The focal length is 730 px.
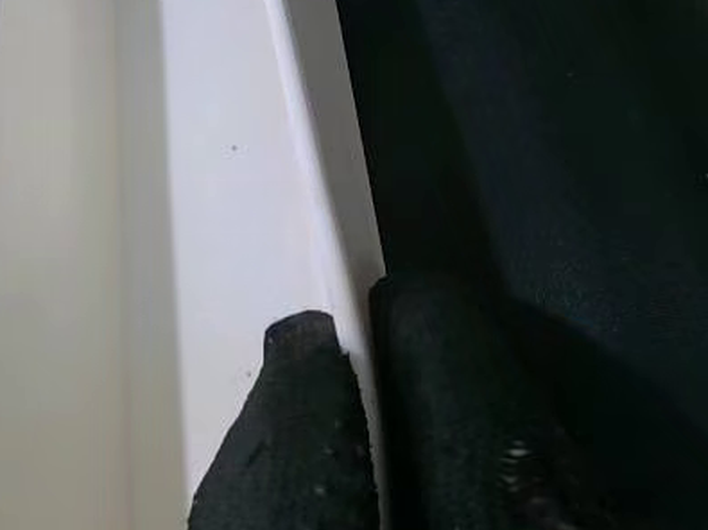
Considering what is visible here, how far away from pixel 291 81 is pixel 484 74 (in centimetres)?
3.9

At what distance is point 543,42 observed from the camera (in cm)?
12.8

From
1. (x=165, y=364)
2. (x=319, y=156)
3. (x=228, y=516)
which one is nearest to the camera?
(x=228, y=516)

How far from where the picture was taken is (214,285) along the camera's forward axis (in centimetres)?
14.5

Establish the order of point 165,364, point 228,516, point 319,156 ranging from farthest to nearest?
1. point 165,364
2. point 319,156
3. point 228,516

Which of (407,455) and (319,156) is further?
(319,156)

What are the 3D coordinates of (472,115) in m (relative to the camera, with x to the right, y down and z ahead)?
(0.020, -0.026, 0.128)

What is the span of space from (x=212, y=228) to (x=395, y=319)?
0.245ft

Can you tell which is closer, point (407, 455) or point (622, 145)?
point (407, 455)

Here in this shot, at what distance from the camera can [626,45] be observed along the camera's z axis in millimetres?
122

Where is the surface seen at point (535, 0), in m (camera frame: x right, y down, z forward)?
(0.032, -0.047, 0.132)

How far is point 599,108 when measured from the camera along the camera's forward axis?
120 millimetres

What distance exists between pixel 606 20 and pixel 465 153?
0.033 meters

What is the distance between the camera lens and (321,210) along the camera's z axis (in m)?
0.098

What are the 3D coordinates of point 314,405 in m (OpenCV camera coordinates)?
(-0.004, 0.013, 0.070)

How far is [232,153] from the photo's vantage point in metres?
0.153

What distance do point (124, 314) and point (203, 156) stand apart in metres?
0.038

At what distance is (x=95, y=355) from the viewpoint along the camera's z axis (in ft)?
0.471

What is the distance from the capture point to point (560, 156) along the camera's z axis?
0.391 ft

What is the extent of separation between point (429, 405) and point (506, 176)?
62 millimetres

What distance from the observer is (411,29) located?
0.140 m

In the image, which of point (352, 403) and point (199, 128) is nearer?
point (352, 403)

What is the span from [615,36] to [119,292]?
0.109 meters
